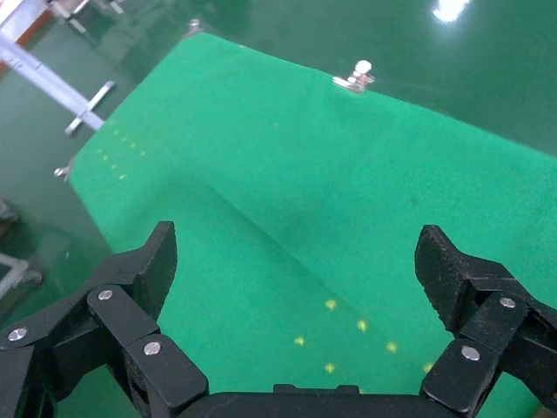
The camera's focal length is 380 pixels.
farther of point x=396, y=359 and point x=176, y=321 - Point x=176, y=321
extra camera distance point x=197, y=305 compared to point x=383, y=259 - 14.1 cm
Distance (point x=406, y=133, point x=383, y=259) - 24.3 cm
